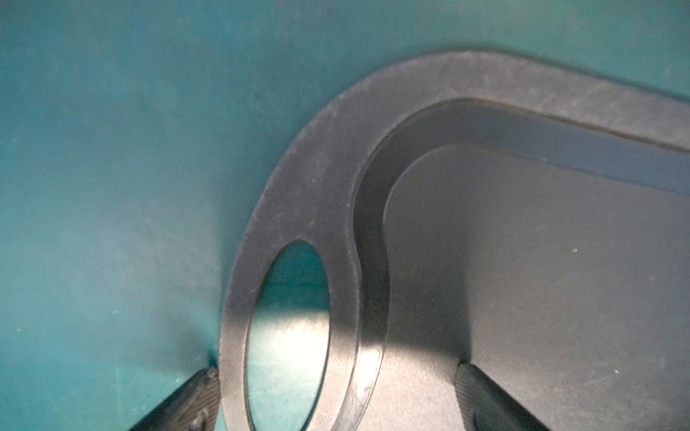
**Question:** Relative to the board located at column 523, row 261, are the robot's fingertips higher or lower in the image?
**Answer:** Lower.

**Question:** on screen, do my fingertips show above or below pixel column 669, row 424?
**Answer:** Above.

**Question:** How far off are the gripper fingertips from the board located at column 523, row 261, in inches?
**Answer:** 2.9 inches.

